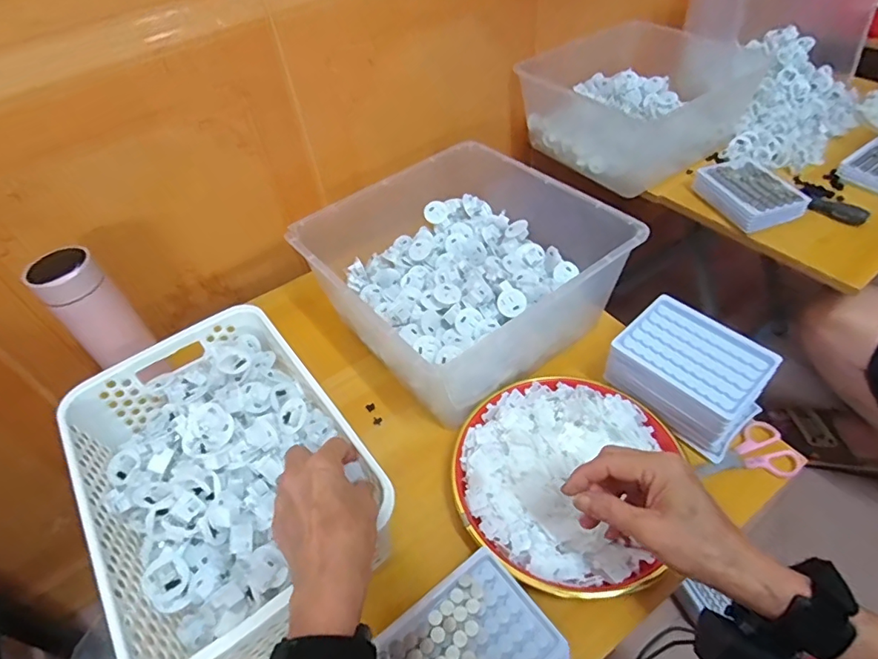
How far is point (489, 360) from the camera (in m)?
0.565
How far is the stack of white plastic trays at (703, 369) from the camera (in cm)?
53.5
